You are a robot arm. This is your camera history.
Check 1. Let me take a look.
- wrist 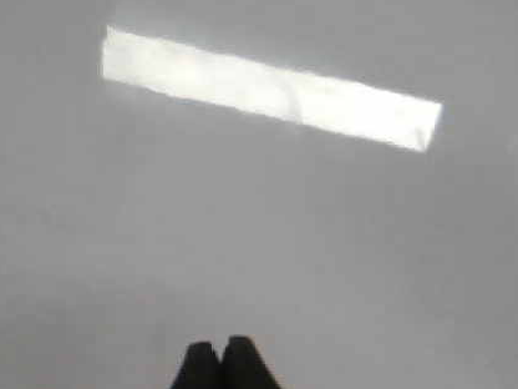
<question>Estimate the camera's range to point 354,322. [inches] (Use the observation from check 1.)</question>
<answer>7.7</answer>
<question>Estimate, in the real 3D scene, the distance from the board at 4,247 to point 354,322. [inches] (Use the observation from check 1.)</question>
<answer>4.4</answer>
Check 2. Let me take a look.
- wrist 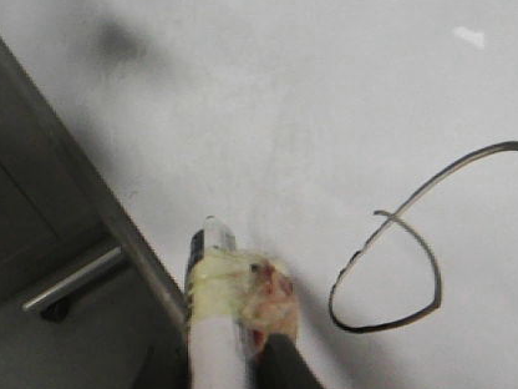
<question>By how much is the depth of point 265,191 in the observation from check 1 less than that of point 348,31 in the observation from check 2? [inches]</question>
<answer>2.1</answer>
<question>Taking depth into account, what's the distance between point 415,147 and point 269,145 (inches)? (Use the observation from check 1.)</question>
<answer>2.0</answer>
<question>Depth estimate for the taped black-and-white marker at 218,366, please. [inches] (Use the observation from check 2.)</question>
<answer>4.0</answer>
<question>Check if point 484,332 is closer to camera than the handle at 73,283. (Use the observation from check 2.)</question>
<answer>yes</answer>
